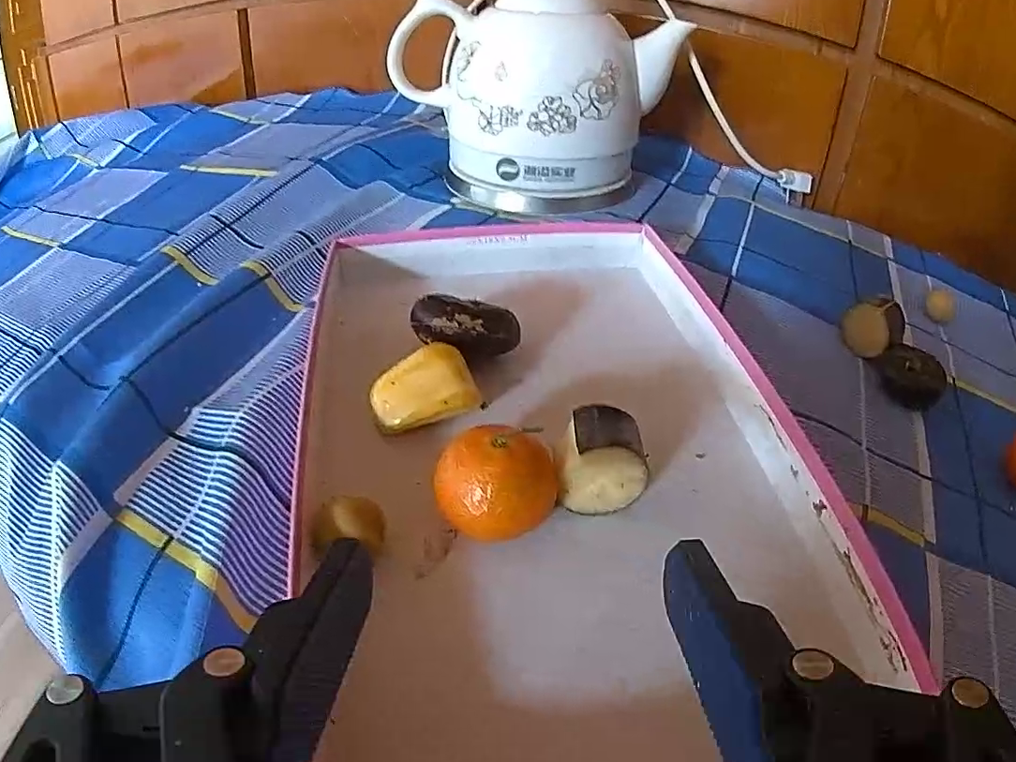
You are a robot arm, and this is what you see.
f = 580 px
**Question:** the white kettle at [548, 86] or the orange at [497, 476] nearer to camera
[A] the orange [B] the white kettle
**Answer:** [A] the orange

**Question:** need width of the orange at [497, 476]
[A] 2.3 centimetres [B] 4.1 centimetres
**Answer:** [B] 4.1 centimetres

